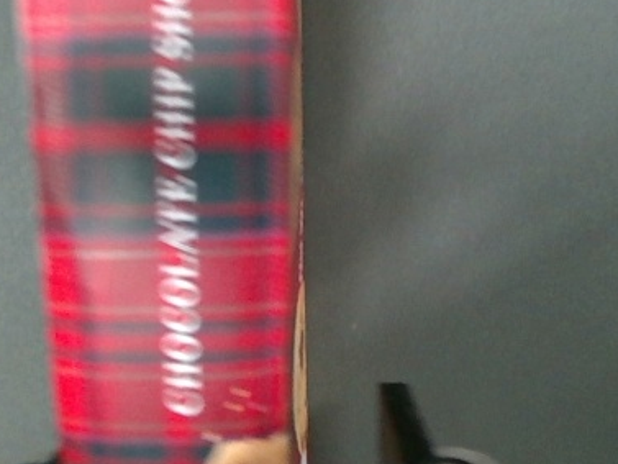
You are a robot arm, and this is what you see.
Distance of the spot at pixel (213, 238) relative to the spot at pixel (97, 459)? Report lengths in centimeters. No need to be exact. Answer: ~4 cm
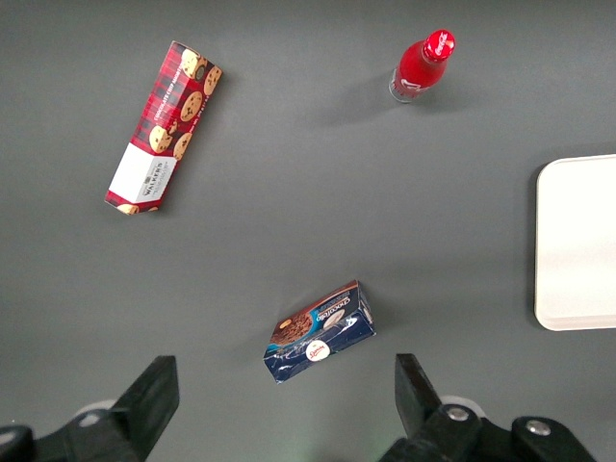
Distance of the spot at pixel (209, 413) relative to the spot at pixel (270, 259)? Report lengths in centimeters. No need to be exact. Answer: ~30 cm
